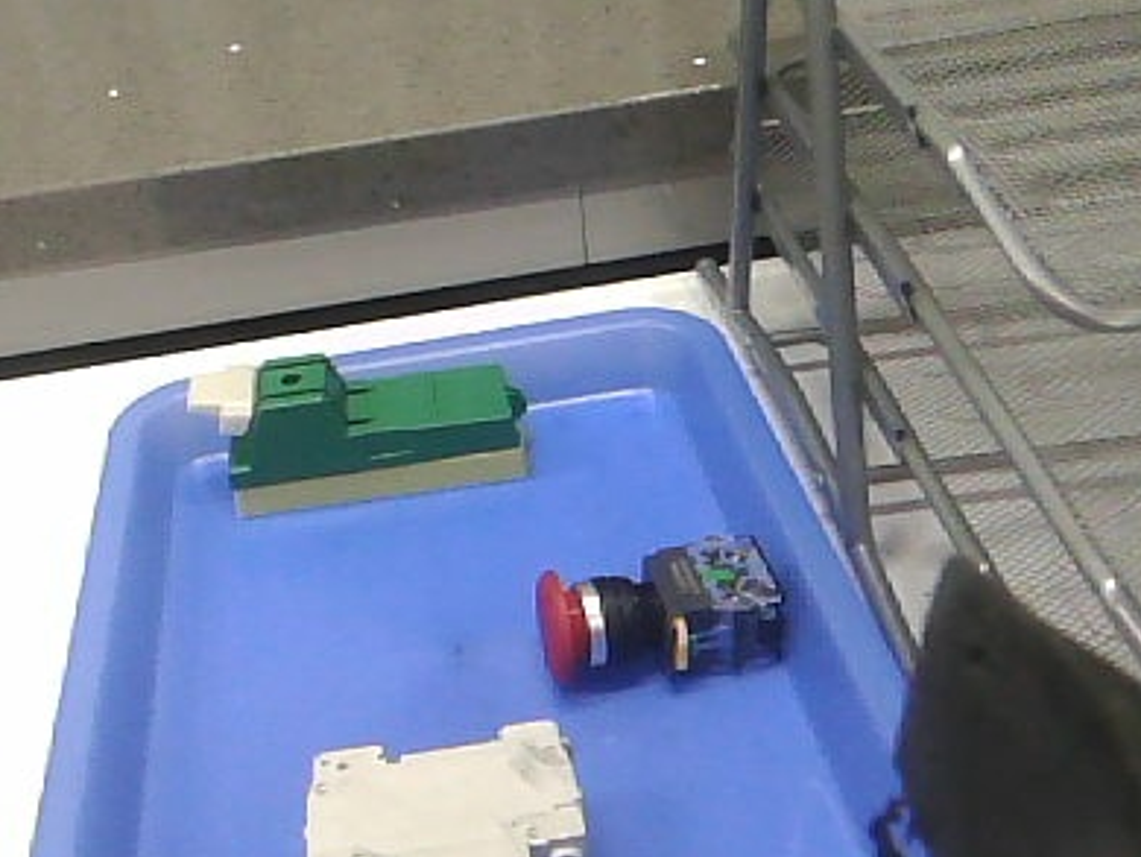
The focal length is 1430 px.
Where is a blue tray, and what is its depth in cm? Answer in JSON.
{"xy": [238, 644], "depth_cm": 51.8}
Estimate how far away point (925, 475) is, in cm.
44.0
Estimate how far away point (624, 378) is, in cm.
61.2
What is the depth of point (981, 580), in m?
0.094
